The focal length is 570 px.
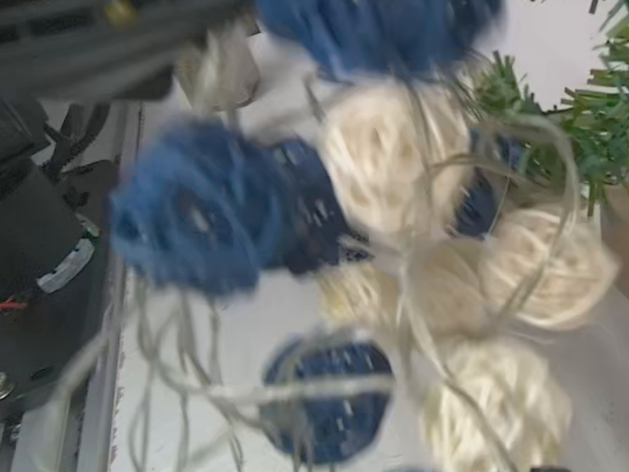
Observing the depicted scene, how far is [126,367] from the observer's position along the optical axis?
1.075 feet

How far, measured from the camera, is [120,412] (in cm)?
30.9

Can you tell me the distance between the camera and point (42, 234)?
0.377m

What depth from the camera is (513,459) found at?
100mm

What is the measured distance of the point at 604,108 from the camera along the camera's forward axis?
0.521ft
